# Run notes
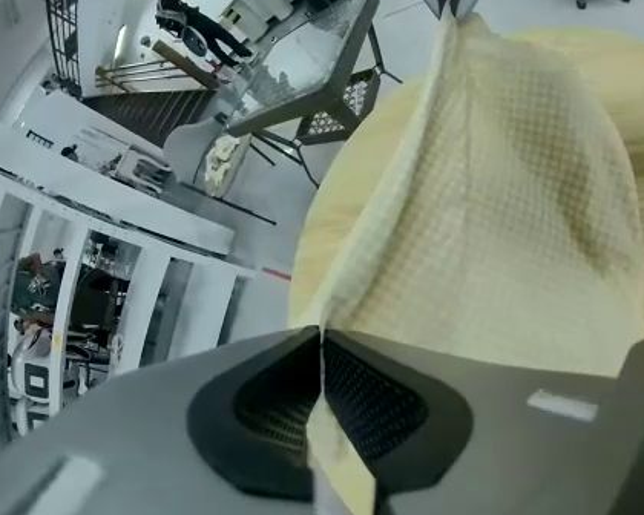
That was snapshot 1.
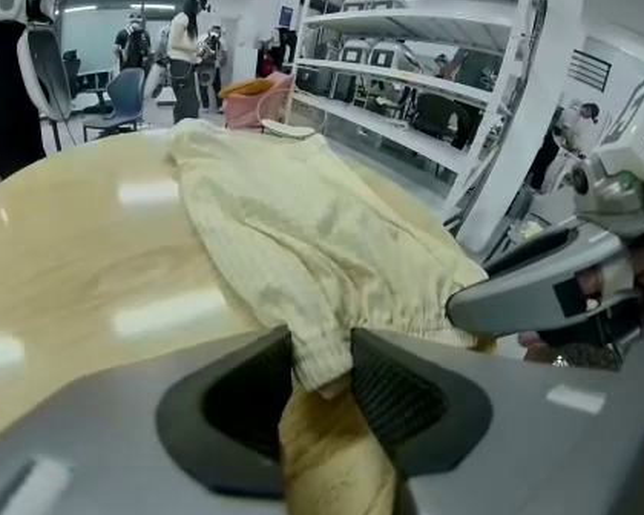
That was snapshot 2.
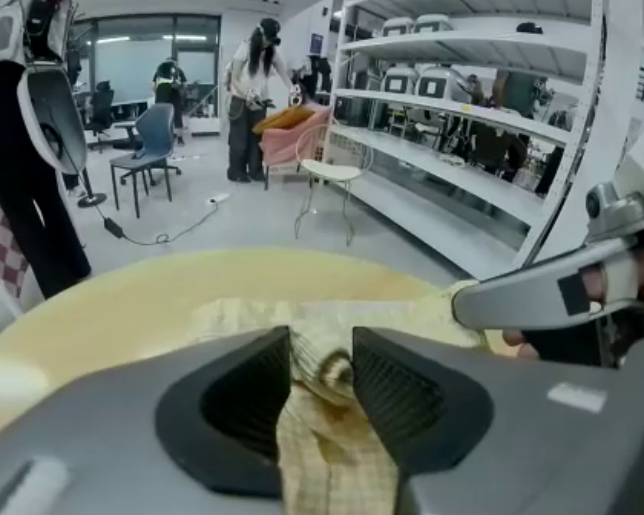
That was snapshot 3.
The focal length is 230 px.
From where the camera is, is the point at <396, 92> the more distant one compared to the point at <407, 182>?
no

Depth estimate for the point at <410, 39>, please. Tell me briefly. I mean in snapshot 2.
Looks like 1.43 m.

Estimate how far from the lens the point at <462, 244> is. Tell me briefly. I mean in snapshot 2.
Estimated at 1.73 m.

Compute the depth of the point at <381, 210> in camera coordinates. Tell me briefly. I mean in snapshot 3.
Its depth is about 1.81 m.

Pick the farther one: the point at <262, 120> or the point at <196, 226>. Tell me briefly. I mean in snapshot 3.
The point at <262, 120> is deeper.

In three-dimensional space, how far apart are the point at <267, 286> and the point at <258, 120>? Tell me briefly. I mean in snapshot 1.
Looks like 1.01 m.

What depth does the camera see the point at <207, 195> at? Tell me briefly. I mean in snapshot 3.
Roughly 1.94 m.

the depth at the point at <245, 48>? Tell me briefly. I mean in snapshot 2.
I'd say 3.43 m.

